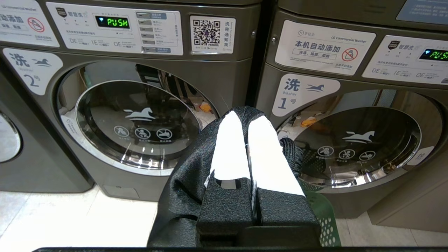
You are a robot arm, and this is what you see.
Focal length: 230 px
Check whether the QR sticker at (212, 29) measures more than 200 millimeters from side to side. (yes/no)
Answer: No
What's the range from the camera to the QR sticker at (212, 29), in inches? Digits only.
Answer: 20
